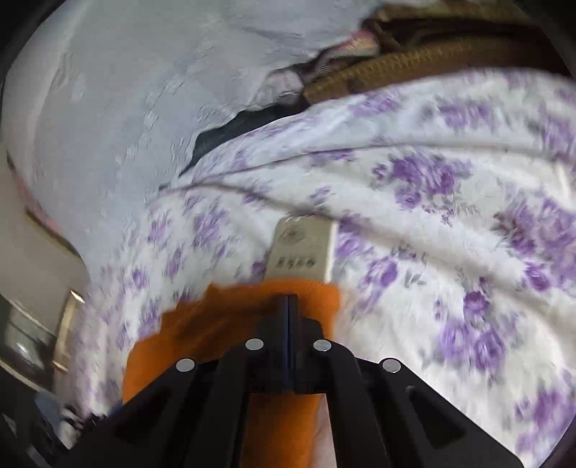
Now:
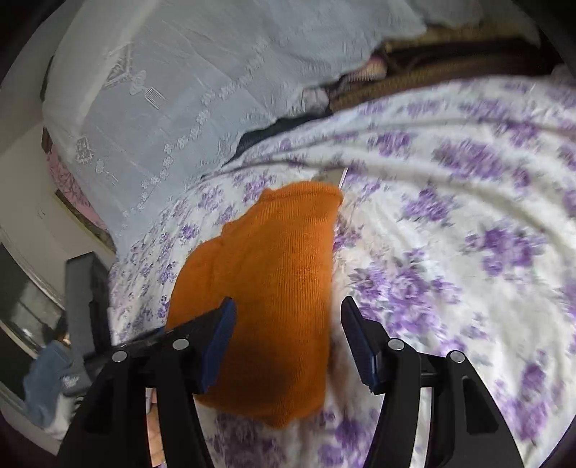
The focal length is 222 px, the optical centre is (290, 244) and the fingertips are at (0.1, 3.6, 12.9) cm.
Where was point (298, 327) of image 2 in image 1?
out of view
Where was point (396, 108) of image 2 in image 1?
[420, 110]
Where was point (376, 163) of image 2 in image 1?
[389, 228]
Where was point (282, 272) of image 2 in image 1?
out of view
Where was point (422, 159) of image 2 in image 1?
[474, 227]
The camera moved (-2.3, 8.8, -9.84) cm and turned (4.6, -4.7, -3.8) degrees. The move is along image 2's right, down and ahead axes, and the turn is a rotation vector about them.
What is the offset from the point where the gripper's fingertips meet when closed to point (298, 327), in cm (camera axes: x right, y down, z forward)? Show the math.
Same point in image 1: out of view, so can't triangulate
Depth: about 12.1 cm
Right of the camera: about 0.5 cm
Down from the camera: about 4.8 cm
From the fingertips = (right, down, depth) - fingertips = (0.5, 4.8, 12.1) - (0.1, 3.6, 12.9) = (0.4, 1.2, -0.8) cm
Between the fingers? yes
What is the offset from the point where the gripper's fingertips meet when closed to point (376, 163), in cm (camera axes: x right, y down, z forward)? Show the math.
Same point in image 1: (389, 228)
Lens distortion: too large to triangulate
Depth: about 21.3 cm
Right of the camera: about 9.2 cm
Down from the camera: about -8.6 cm
From the fingertips = (right, down, depth) - fingertips = (9.2, -8.6, 21.3) - (0.1, 3.6, 12.9) = (9.1, -12.2, 8.4) cm
Between the fingers? no
